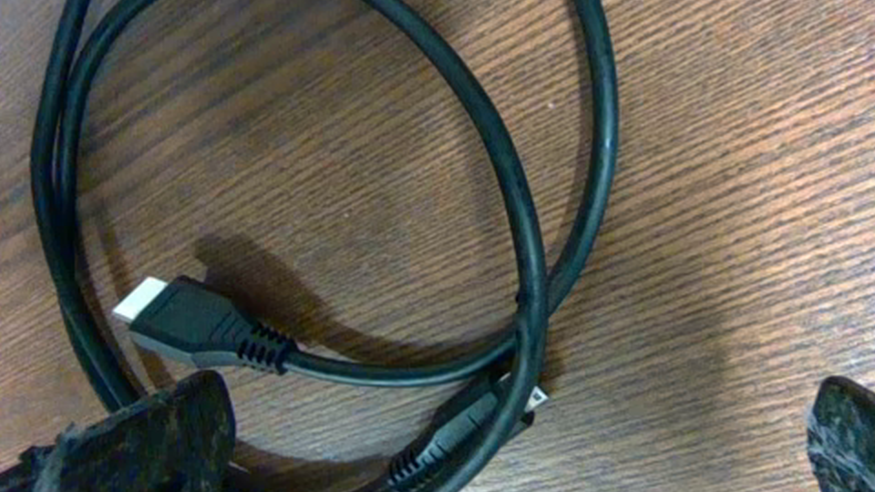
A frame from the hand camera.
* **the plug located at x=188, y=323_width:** 1.9cm
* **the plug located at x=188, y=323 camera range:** 16.1cm
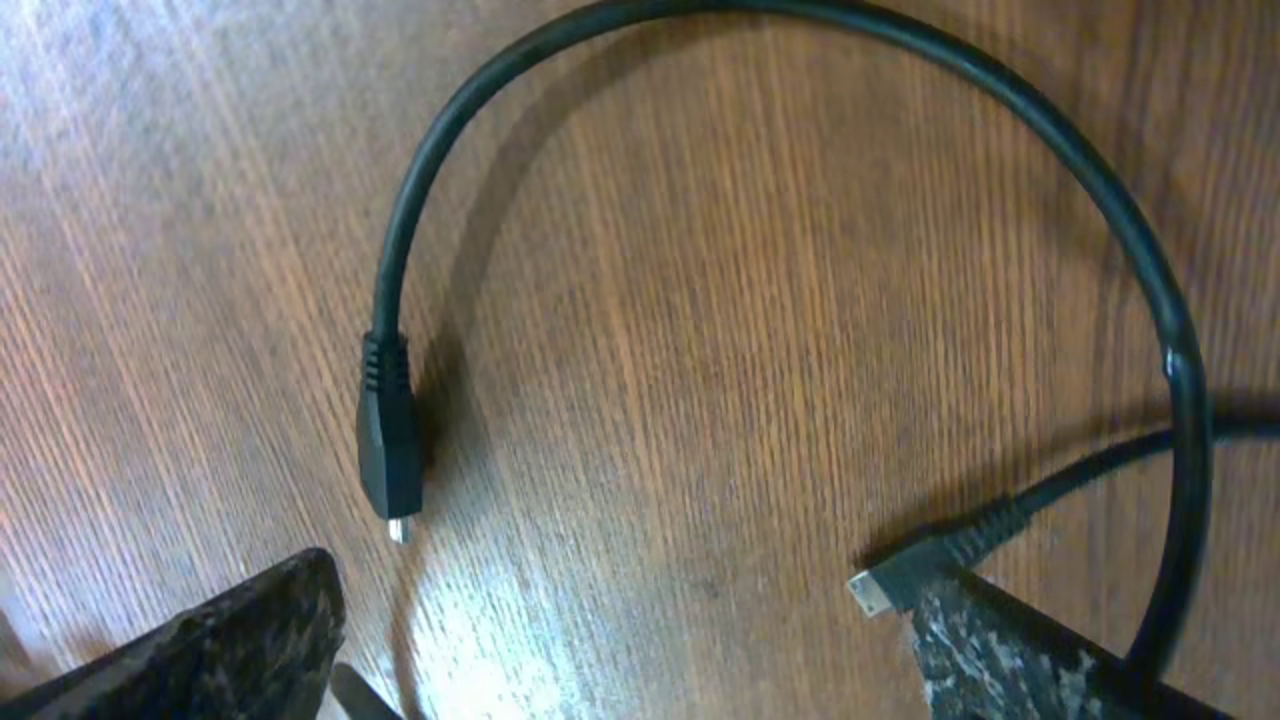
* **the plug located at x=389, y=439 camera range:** 15.1cm
